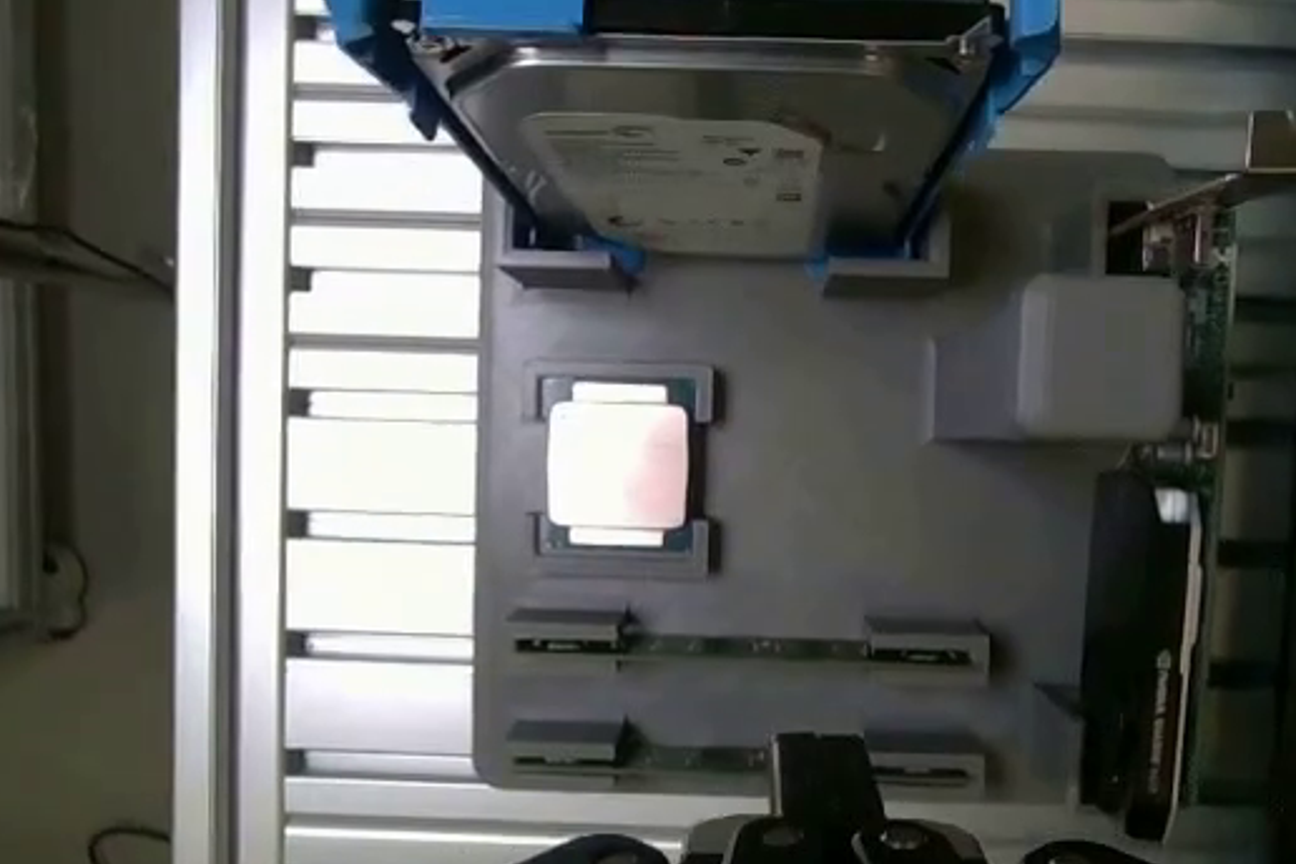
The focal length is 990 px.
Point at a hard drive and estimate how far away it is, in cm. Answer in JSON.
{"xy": [679, 96], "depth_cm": 17.7}
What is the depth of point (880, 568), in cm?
31.1
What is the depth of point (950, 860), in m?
0.106
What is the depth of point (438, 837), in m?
0.329
